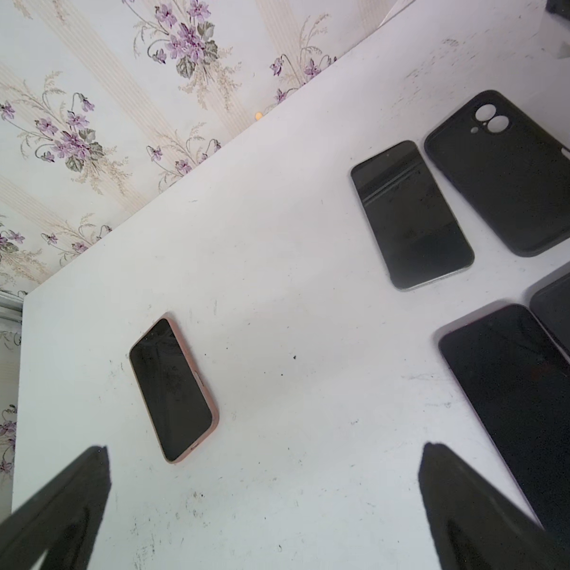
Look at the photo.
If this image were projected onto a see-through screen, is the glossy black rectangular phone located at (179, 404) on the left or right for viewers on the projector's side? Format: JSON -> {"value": "left"}
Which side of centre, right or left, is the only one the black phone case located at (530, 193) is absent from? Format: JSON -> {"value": "left"}
